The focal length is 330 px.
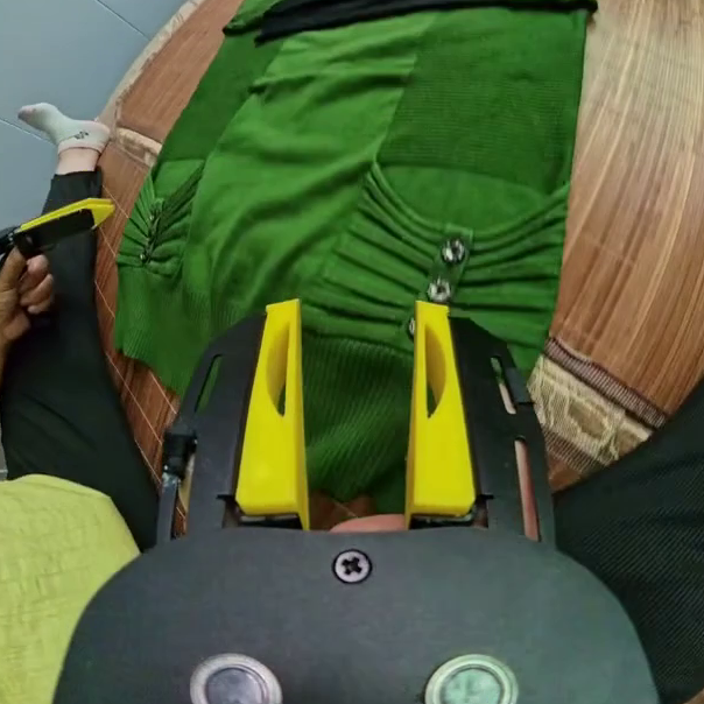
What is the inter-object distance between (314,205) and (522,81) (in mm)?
224

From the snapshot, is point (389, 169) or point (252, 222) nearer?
point (389, 169)

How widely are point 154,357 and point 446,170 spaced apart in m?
0.37

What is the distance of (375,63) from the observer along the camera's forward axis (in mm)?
251

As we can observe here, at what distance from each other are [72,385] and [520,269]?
51.6 centimetres

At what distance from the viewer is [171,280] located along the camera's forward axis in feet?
1.08

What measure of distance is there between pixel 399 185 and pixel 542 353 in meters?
0.17

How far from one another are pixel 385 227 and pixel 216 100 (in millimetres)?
338

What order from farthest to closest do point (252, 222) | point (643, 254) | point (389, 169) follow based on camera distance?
1. point (252, 222)
2. point (389, 169)
3. point (643, 254)

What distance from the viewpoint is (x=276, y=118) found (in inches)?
11.55

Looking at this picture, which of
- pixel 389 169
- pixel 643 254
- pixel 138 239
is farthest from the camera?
pixel 138 239

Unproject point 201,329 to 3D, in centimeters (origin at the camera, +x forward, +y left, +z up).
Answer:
(30.7, 15.2, 2.1)

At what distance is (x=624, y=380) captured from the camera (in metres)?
0.17

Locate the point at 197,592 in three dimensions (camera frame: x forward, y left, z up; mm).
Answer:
(44, 26, -42)

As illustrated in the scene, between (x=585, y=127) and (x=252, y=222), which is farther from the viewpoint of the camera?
(x=252, y=222)

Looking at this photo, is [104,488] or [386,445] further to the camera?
[104,488]

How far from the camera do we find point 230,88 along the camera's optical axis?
330mm

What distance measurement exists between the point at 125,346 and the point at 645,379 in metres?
0.54

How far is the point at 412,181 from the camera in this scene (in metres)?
0.23

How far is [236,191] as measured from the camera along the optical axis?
0.990 ft

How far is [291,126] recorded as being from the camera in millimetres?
285

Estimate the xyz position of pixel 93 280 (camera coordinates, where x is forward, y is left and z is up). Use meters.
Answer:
(0.437, 0.435, 0.109)

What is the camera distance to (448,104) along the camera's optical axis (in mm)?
224
